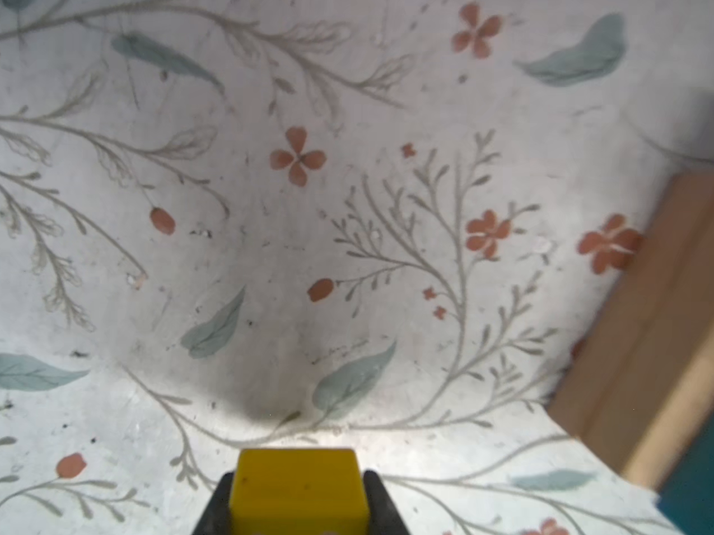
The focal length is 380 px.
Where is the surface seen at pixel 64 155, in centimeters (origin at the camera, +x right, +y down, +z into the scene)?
(-8.1, -2.9, 9.4)

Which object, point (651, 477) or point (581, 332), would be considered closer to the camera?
point (651, 477)

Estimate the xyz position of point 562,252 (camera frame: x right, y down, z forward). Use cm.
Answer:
(5.8, -0.4, 12.2)

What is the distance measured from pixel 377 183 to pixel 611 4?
0.234ft

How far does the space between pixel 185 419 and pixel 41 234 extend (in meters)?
0.068

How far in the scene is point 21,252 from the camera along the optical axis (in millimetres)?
96

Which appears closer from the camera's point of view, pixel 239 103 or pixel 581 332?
pixel 239 103

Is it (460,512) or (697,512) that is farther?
(460,512)

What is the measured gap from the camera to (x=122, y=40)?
9.2 cm

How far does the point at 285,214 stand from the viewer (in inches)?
4.21

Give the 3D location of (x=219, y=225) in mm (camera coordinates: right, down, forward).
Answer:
(-40, -11, 104)

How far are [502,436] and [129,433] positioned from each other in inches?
4.81

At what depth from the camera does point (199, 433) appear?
115mm

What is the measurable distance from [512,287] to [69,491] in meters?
0.157

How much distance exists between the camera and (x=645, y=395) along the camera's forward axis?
0.107 m

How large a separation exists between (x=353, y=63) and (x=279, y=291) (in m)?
0.062

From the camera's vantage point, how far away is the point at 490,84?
10.9 cm

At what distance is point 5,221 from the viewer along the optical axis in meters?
0.094

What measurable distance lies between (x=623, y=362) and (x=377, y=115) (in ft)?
0.301

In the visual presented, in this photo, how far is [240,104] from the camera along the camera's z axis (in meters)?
0.100

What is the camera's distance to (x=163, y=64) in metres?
0.094
